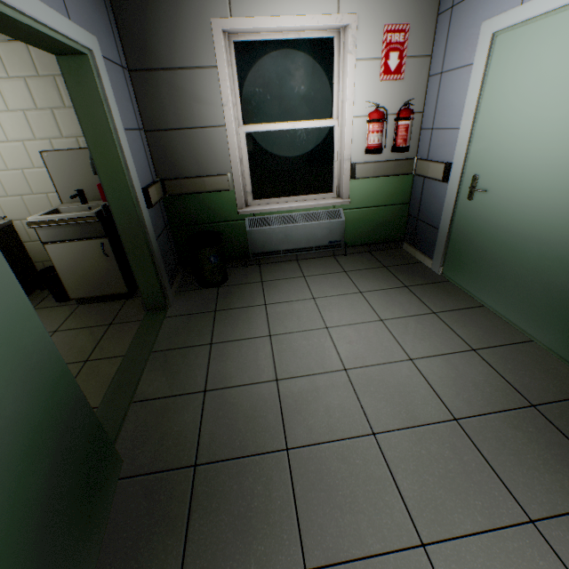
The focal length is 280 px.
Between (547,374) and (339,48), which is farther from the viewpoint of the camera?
(339,48)

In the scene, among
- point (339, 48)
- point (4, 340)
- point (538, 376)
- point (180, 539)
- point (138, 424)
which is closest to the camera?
point (4, 340)

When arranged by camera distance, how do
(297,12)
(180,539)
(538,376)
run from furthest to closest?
(297,12) > (538,376) > (180,539)

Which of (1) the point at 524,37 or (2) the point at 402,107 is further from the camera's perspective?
(2) the point at 402,107

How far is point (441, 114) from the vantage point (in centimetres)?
289

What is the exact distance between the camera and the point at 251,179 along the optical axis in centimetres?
336

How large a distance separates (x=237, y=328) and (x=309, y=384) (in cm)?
90

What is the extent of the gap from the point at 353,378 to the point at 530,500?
100 cm

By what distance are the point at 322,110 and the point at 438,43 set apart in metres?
1.24

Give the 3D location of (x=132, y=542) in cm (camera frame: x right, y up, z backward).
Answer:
(-67, -114, -126)

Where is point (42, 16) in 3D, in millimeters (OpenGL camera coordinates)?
(-1225, 1355, -1438)

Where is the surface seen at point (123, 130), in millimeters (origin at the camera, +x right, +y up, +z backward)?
(-1287, 1231, -2270)

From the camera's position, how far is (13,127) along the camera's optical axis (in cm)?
272

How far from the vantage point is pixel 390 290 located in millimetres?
2977

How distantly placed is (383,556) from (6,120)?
14.2 feet

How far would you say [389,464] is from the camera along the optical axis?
1476 mm

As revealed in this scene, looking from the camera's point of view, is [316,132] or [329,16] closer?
[329,16]

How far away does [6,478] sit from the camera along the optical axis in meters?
0.83

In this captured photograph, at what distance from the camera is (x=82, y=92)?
199cm

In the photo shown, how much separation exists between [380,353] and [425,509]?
102 cm

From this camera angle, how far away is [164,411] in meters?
1.85

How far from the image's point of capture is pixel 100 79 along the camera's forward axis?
2.01 metres

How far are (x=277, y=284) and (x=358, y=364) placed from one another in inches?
56.7
